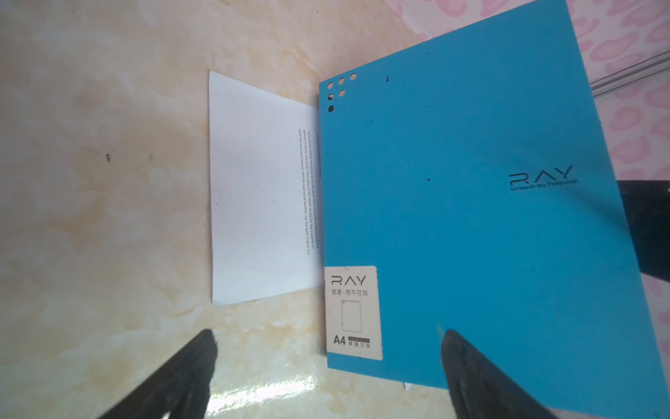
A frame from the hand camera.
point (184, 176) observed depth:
20.6 cm
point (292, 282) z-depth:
24.8 cm
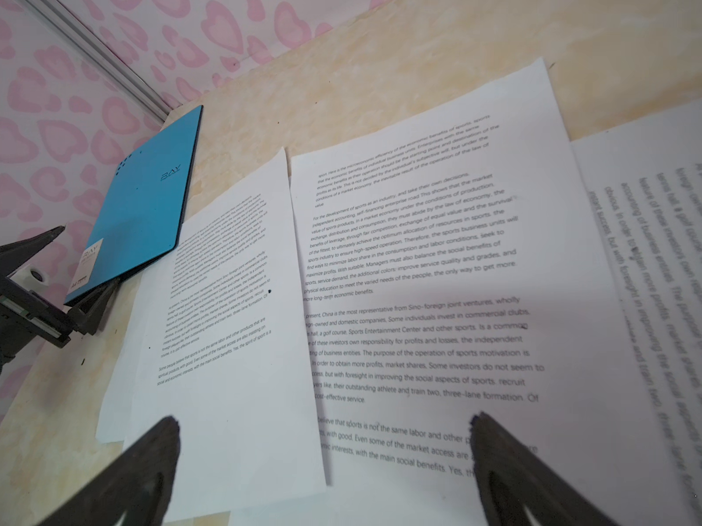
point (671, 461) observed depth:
11.9 cm
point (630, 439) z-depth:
12.5 cm
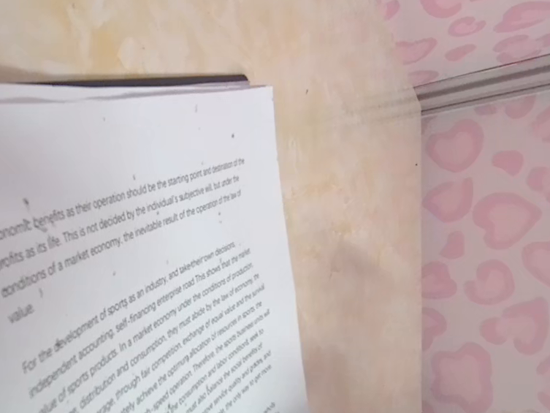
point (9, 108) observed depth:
12.5 cm
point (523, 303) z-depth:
72.9 cm
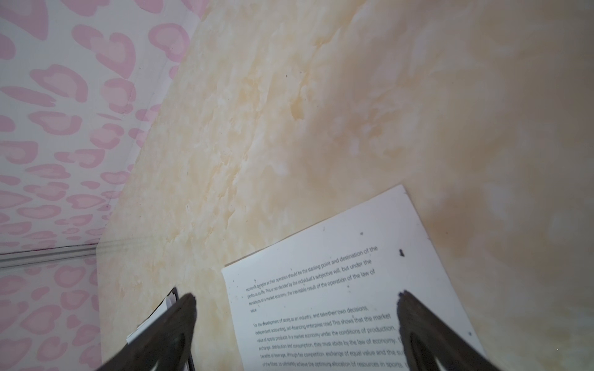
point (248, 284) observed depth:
21.5 cm
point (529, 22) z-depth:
9.9 cm
